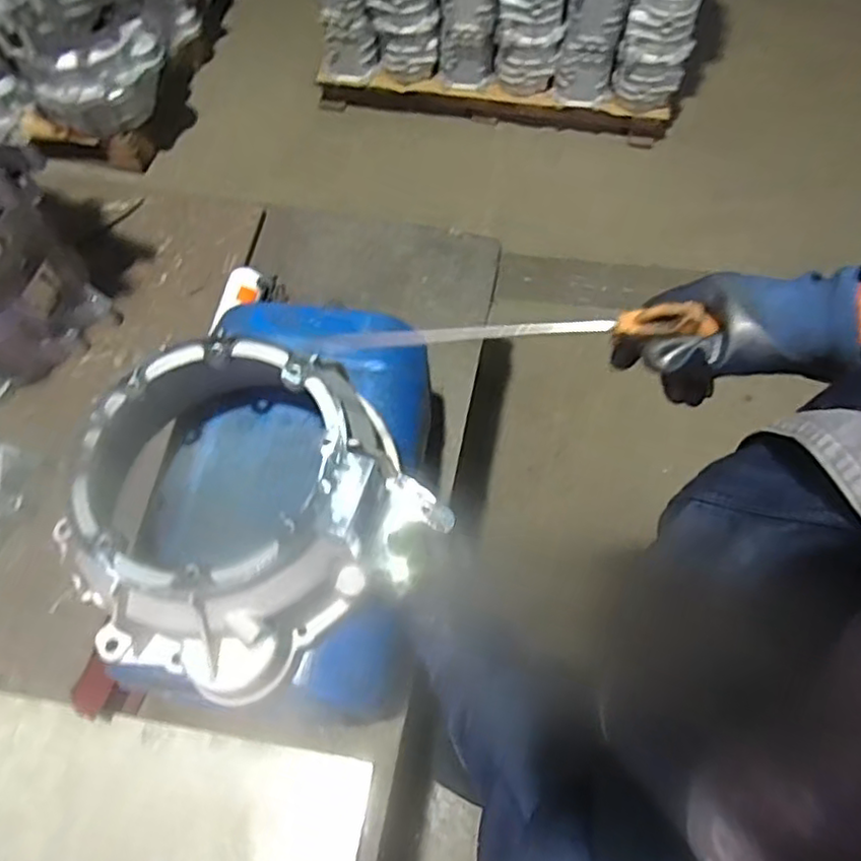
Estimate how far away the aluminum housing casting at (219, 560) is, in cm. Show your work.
Edge pixels: (94, 651), (386, 426)
Physical size ≈ 33.7 cm
Size in the image = √((386 - 94)² + (651 - 426)²) = 369 px
Focal length ≈ 660 px
Distance from the camera = focal length × physical size / size in the image = 660 × 33.7 / 369 = 60.3 cm
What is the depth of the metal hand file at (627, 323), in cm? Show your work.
Edge pixels: (316, 346), (713, 318)
Physical size ≈ 28.5 cm
Size in the image = √((713 - 316)² + (346 - 318)²) = 398 px
Distance from the camera = focal length × physical size / size in the image = 660 × 28.5 / 398 = 47.3 cm
